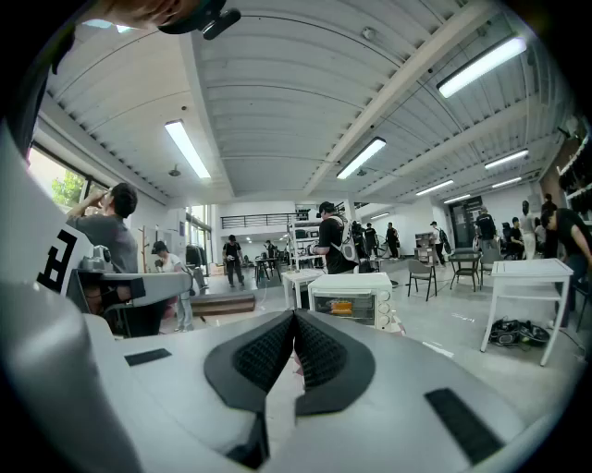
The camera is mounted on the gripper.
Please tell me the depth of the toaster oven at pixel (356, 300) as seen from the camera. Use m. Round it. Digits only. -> 0.7
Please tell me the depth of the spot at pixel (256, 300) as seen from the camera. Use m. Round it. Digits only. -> 3.2
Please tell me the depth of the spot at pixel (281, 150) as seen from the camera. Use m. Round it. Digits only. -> 2.1
